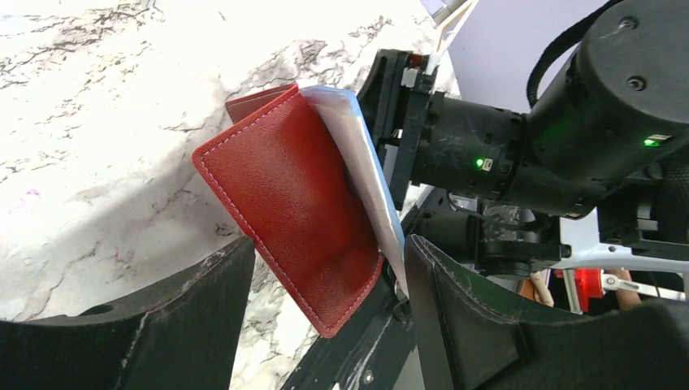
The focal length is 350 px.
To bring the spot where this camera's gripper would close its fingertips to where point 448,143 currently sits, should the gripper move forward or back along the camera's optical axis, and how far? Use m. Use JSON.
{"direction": "forward", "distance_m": 0.051}

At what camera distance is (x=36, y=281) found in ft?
0.523

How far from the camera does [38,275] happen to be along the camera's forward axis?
6.31 inches

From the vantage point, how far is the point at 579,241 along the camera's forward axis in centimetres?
32.2

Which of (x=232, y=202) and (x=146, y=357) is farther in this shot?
(x=232, y=202)

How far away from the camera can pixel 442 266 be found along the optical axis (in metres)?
0.105

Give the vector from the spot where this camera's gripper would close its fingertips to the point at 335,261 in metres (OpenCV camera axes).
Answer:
(0.001, 0.012, 0.024)

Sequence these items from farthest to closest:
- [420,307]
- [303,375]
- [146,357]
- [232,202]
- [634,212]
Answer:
1. [303,375]
2. [634,212]
3. [232,202]
4. [420,307]
5. [146,357]

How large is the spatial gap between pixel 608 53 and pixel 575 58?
0.039 feet

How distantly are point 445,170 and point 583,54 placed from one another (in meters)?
0.090

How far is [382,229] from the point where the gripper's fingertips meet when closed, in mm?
28

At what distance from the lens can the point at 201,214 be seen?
8.76 inches

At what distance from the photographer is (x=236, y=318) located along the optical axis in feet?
0.395

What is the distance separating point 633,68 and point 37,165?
0.253m

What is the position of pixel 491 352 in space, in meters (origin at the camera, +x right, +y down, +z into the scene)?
(0.026, 0.028, 0.064)

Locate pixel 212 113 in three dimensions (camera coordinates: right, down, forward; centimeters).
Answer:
(-9.1, -5.7, 23.4)

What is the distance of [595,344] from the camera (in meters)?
0.043

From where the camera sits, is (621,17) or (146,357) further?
(621,17)

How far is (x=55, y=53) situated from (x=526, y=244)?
1.211ft

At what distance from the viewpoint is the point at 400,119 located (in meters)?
0.206

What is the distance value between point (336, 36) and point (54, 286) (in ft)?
0.973

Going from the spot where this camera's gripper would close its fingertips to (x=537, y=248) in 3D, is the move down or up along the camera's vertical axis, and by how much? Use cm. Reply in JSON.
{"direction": "down", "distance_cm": 2.7}

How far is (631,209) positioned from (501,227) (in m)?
0.157

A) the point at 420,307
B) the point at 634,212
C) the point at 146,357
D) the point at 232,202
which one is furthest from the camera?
the point at 634,212

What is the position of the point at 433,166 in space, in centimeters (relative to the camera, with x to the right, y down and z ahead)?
(5.0, -1.9, 20.7)

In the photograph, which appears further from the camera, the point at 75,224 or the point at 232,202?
the point at 75,224

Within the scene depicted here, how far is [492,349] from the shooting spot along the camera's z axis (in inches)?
2.49
